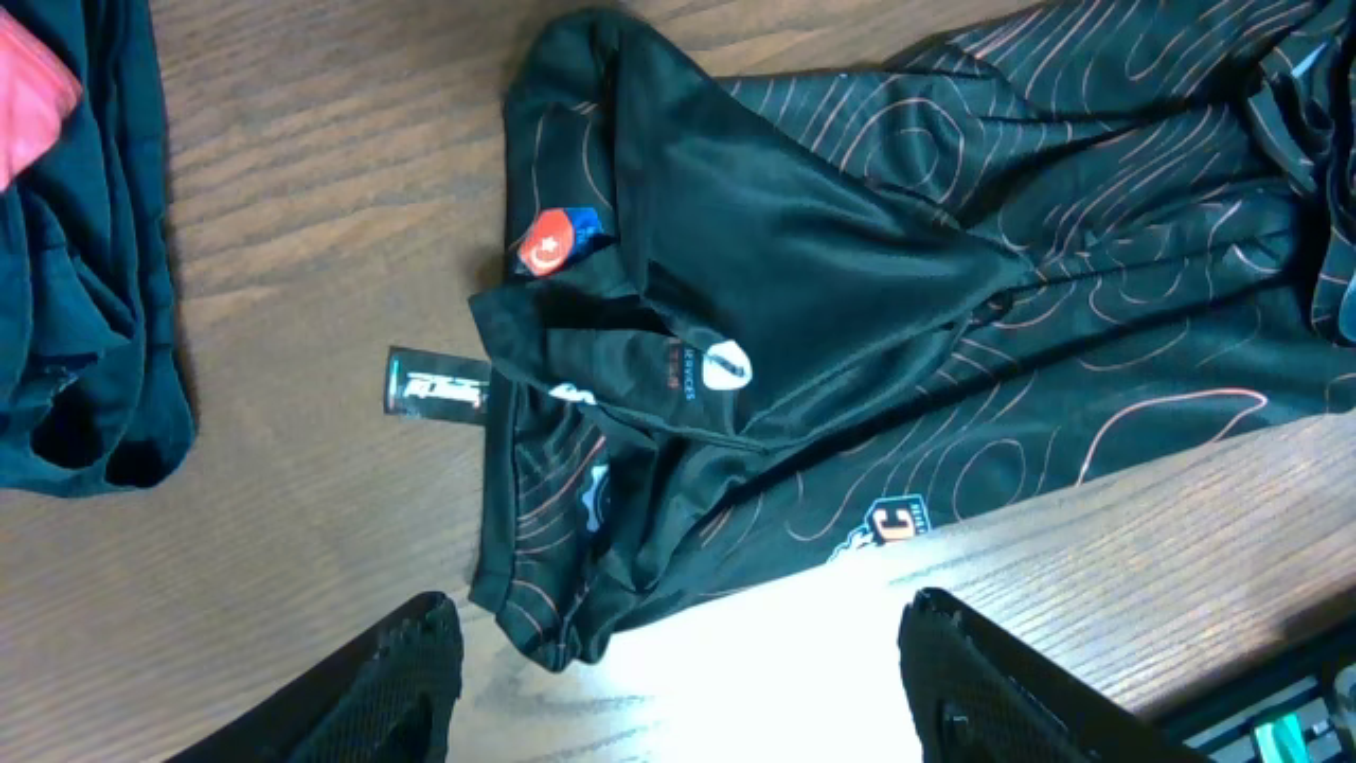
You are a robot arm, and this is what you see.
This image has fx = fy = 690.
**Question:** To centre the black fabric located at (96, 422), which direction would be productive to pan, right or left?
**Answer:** left

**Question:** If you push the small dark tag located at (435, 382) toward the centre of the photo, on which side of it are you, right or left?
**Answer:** left

